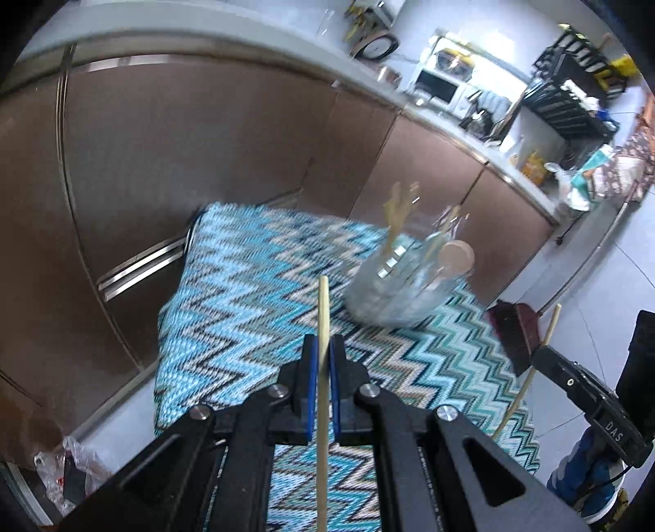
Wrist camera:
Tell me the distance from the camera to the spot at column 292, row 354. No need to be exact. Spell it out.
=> Twenty-eight centimetres
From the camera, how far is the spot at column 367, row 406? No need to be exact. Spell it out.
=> Eight centimetres
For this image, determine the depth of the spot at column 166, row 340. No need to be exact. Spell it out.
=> Twenty-five centimetres
